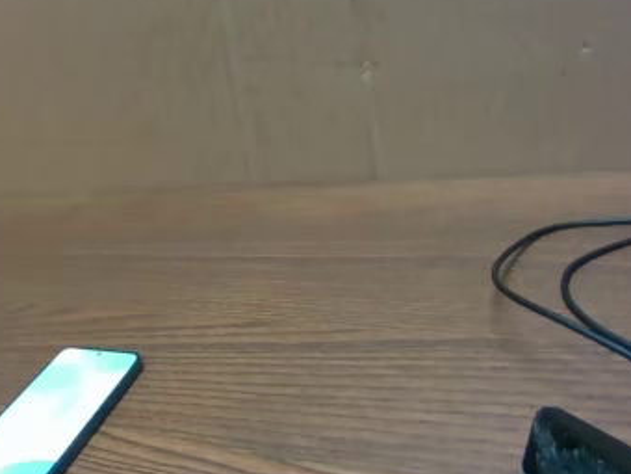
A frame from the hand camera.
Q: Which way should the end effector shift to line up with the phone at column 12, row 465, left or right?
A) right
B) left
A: B
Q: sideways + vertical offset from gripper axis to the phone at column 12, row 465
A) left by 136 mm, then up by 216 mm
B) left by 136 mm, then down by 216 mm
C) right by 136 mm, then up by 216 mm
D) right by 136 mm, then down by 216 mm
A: B
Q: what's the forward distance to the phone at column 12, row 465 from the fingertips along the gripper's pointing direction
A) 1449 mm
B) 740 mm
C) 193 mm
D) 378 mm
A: C
